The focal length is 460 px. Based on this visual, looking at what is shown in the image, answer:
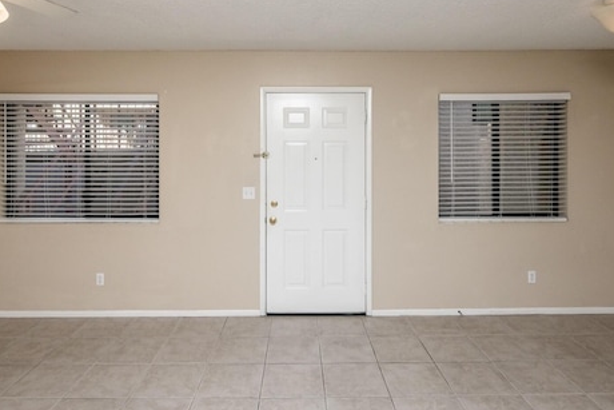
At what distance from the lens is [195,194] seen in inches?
161

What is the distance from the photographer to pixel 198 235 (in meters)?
4.13

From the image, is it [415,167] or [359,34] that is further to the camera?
[415,167]

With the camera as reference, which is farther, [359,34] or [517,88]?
[517,88]

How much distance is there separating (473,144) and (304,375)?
2.51 metres

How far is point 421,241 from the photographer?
13.8 feet

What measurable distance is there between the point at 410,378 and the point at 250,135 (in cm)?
234

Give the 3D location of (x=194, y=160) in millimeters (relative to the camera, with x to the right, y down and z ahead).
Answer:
(-1021, -402, 4068)

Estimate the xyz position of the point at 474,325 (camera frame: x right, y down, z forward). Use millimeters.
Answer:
(1431, 1020, 4016)

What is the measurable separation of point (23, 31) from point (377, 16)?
8.71ft

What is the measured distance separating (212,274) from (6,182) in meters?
2.05

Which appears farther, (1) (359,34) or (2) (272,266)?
(2) (272,266)

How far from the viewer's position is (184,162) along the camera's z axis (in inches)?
160

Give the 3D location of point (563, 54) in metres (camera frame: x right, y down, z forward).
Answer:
(2.32, -1.37, 4.09)

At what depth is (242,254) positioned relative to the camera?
13.6ft

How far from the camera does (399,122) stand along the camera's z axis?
13.5ft

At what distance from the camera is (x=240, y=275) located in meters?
4.17

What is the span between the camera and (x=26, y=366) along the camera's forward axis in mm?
3188

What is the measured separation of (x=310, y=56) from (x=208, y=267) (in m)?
2.12

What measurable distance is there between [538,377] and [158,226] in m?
3.17

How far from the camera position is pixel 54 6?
6.98ft
